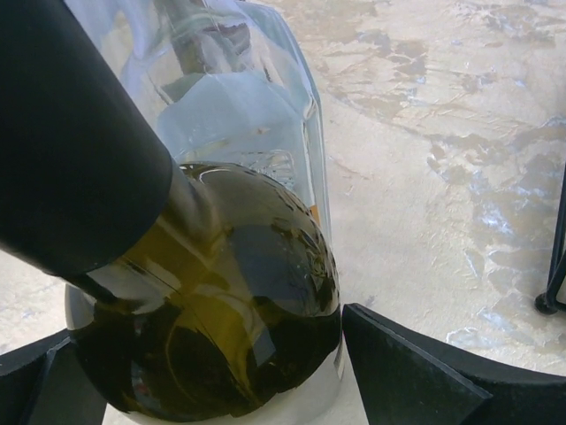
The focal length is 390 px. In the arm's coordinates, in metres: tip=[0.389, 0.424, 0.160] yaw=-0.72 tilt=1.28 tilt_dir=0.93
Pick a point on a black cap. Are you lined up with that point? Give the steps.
Black cap: at (10, 142)
Where the gripper would land, going straight down: (289, 370)
Offset right in the picture ≈ 0.004 m
Offset up in the picture ≈ -0.014 m, after correcting for the viewing angle (in raw pixels, the point is above the landing spot)
Picture right, in the arm's axes = (cos(yaw), sin(yaw)) = (cos(-0.72), sin(-0.72)) = (0.752, -0.659)
Picture up, in the arm's axes = (-sin(yaw), cos(yaw)) = (0.659, 0.752)
Move = offset right · picture right + offset up · picture up = 0.004 · (0.752, -0.659) + (-0.014) · (0.659, 0.752) = (-0.006, -0.013) m
Target = tip + move = (0.389, 0.424) + (-0.006, -0.013) = (0.383, 0.411) m
Length of the move = √((-0.006)² + (-0.013)²) = 0.014 m
Lined up (within 0.02 m)? 0.014 < 0.02, so yes
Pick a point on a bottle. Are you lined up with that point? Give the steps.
Bottle: at (184, 247)
Where the gripper would land, going straight down: (289, 370)
Offset right in the picture ≈ 0.009 m, after correcting for the viewing angle (in raw pixels, the point is left of the landing spot)
Offset up in the picture ≈ -0.007 m, after correcting for the viewing angle (in raw pixels, the point is above the landing spot)
Picture right, in the arm's axes = (cos(yaw), sin(yaw)) = (cos(-0.72), sin(-0.72)) = (0.752, -0.659)
Picture up, in the arm's axes = (-sin(yaw), cos(yaw)) = (0.659, 0.752)
Move = offset right · picture right + offset up · picture up = 0.009 · (0.752, -0.659) + (-0.007) · (0.659, 0.752) = (0.002, -0.011) m
Target = tip + move = (0.389, 0.424) + (0.002, -0.011) = (0.391, 0.413) m
Length of the move = √(0.002² + (-0.011)²) = 0.011 m
Lined up (within 0.02 m)? 0.011 < 0.02, so yes
